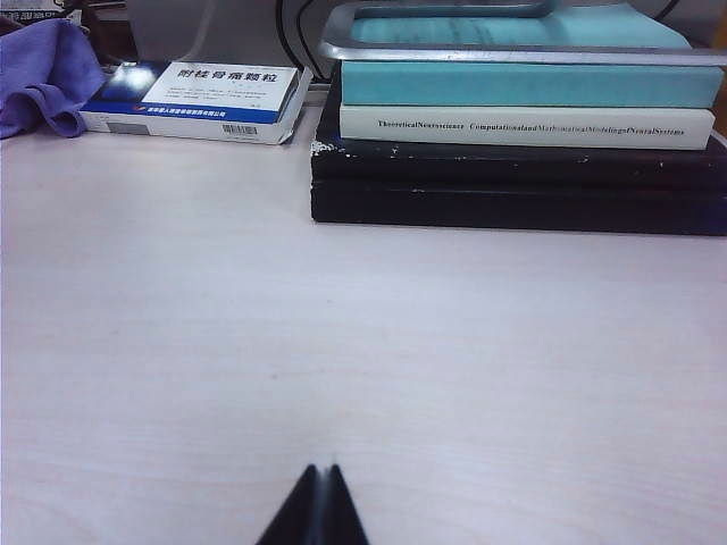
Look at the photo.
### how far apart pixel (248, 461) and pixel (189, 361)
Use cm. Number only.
7

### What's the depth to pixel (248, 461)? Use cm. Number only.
22

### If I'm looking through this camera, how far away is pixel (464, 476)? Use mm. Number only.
216

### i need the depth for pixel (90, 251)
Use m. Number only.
0.34

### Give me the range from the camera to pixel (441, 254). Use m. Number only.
0.34

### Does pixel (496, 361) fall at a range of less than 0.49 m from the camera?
yes

